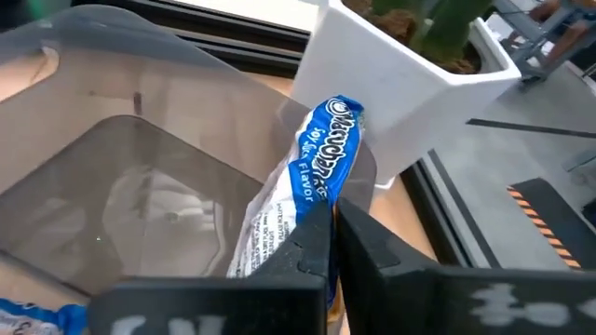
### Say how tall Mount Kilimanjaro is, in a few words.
About 5,895 metres

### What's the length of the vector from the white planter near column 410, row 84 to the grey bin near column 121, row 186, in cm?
19.2

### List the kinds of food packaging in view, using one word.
Packets

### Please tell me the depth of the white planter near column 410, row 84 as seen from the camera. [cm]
16.7

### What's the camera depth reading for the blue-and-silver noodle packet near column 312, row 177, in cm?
11.3

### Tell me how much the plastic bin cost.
Can't tell from the photo.

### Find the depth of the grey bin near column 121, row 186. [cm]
20.1

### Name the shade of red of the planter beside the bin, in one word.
White

